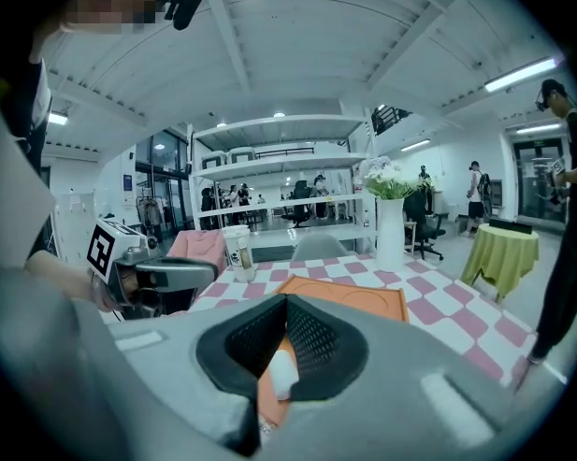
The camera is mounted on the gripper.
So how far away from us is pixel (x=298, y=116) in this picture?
1.16 m
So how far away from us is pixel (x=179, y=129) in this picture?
4.09 m
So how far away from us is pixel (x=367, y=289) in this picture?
0.25 m
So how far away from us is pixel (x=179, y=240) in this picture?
1.25 m
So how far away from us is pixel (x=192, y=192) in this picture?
1.26 m
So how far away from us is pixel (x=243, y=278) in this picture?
0.46 m
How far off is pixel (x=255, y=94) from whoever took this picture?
1.55 m
